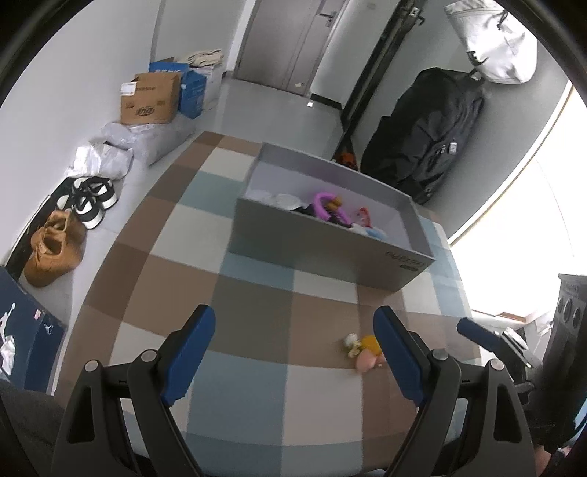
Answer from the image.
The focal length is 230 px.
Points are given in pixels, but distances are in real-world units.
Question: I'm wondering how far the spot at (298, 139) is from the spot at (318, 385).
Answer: 1397 mm

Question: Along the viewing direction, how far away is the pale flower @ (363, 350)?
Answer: 159 mm

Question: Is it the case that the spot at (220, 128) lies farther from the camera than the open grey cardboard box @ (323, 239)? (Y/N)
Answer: Y

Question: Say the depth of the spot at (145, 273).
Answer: 151 mm

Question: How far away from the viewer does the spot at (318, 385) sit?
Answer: 145 mm

